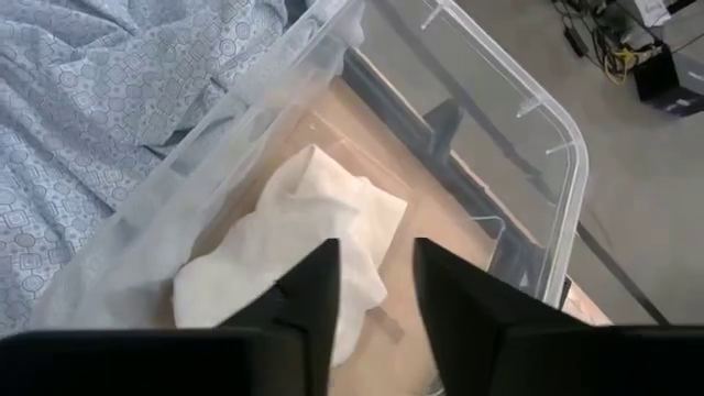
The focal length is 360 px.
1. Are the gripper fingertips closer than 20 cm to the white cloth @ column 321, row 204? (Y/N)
Y
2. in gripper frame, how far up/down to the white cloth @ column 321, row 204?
down: 4.2 cm
